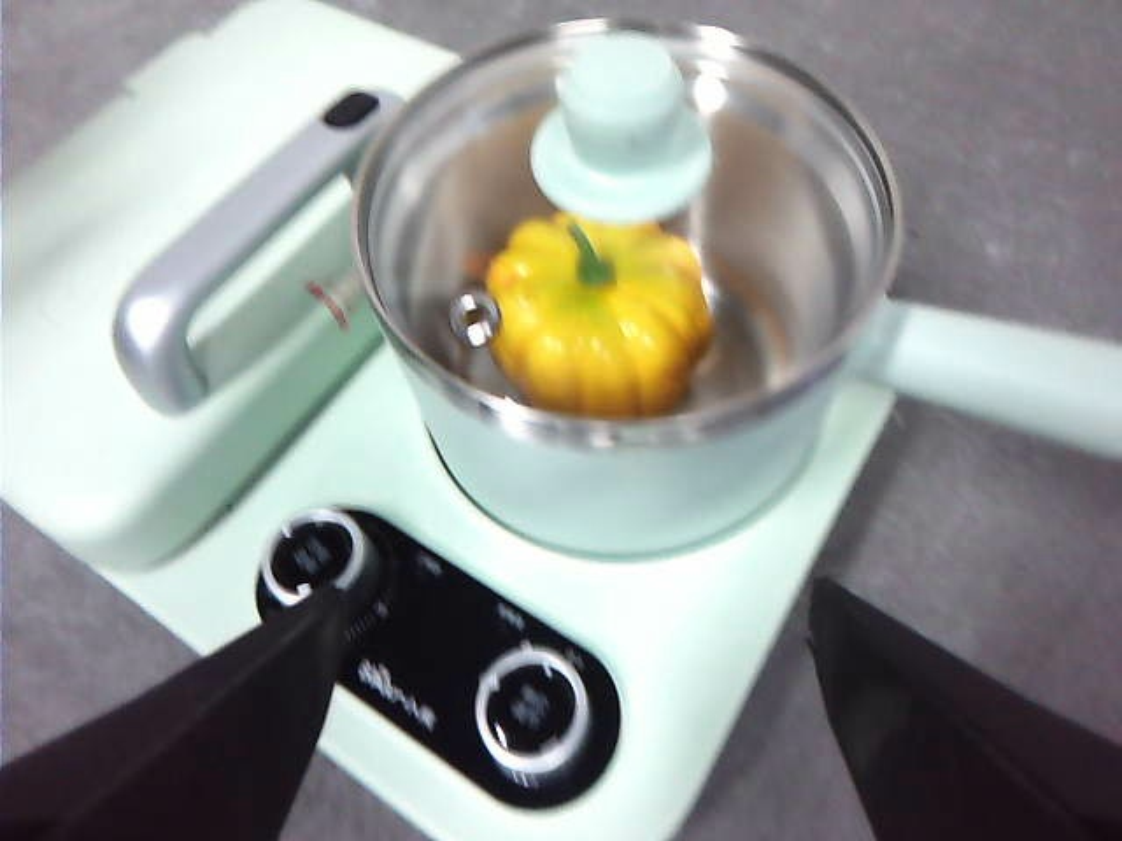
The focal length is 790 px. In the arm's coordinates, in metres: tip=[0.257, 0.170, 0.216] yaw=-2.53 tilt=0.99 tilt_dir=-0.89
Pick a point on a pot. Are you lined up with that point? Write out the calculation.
Pot: at (632, 473)
Going straight down, the gripper lands at: (625, 784)
Gap right in the picture ~ 0.007 m
Gap up in the picture ~ 0.064 m
Picture right, in the arm's axes = (cos(yaw), sin(yaw)) = (cos(-2.53), sin(-2.53)) = (-0.819, -0.574)
Picture up, in the arm's axes = (-sin(yaw), cos(yaw)) = (0.574, -0.819)
Move = gap right * picture right + gap up * picture up = 0.007 * (-0.819, -0.574) + 0.064 * (0.574, -0.819) = (0.031, -0.056) m
Goal = tip + move = (0.257, 0.170) + (0.031, -0.056) = (0.288, 0.114) m
Distance to move = sqrt(0.031**2 + (-0.056)**2) = 0.064 m
Lined up (within 0.02 m)? 0.064 >= 0.02, so no
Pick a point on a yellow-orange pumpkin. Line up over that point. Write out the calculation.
Yellow-orange pumpkin: at (605, 325)
Going straight down, the gripper lands at: (625, 784)
Gap right in the picture ~ 0.001 m
Gap up in the picture ~ 0.130 m
Picture right, in the arm's axes = (cos(yaw), sin(yaw)) = (cos(-2.53), sin(-2.53)) = (-0.819, -0.574)
Picture up, in the arm's axes = (-sin(yaw), cos(yaw)) = (0.574, -0.819)
Move = gap right * picture right + gap up * picture up = 0.001 * (-0.819, -0.574) + 0.130 * (0.574, -0.819) = (0.074, -0.107) m
Goal = tip + move = (0.257, 0.170) + (0.074, -0.107) = (0.331, 0.063) m
Distance to move = sqrt(0.074**2 + (-0.107)**2) = 0.130 m
Lined up before the move (within 0.02 m)? 0.130 >= 0.02, so no
